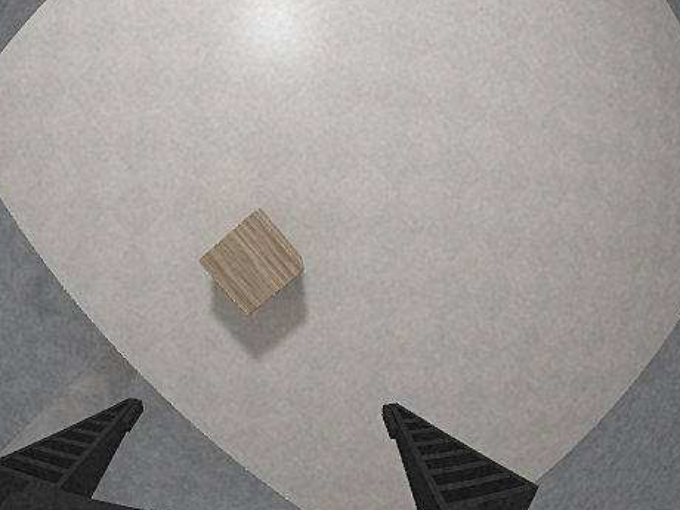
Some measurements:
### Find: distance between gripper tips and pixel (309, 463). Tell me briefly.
Looks like 24.6 cm.

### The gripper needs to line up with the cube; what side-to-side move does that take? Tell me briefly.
Probably 1.4 cm left.

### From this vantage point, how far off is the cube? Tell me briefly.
Estimated at 24.5 cm.

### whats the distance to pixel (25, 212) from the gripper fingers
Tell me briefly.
Close to 30.2 cm.

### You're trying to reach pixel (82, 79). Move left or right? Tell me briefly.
Left for pixel (82, 79).

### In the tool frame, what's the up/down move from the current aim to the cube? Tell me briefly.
Approximately 3.8 cm up.

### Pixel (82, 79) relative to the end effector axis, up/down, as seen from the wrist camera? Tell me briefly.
Should be 19.4 cm up.

